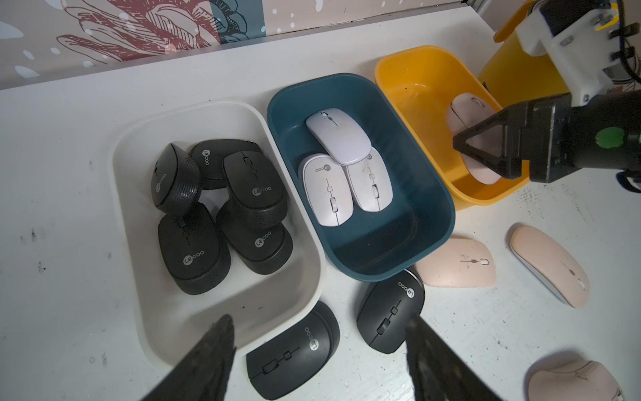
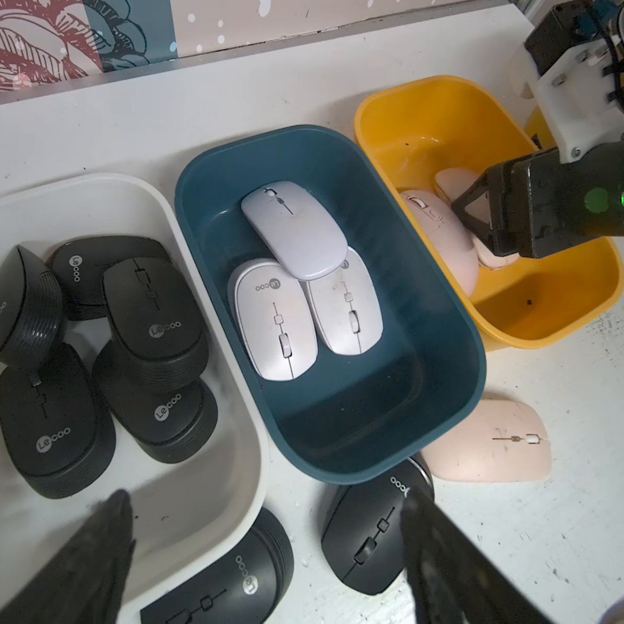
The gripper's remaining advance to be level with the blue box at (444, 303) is 17.5cm.
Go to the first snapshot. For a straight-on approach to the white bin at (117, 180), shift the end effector 19.7cm left and 0.1cm up.
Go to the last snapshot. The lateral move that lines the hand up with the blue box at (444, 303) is 13.6cm right.
